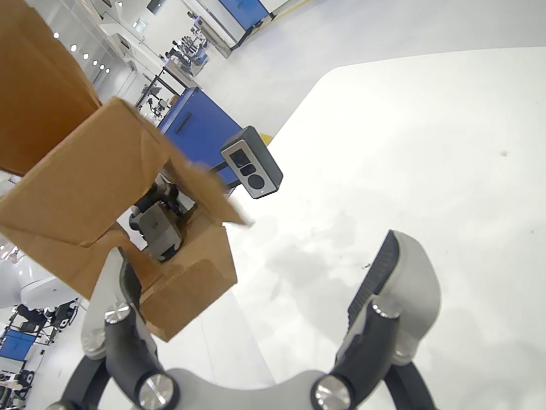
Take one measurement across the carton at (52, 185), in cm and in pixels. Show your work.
Actual size: about 8.0 cm
Edges: (6, 236), (127, 105)
Size in the image = sqrt((127 - 6)^2 + (236 - 105)^2) = 178 px
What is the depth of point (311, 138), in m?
0.573
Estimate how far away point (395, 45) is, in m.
1.610
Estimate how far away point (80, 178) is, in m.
0.108
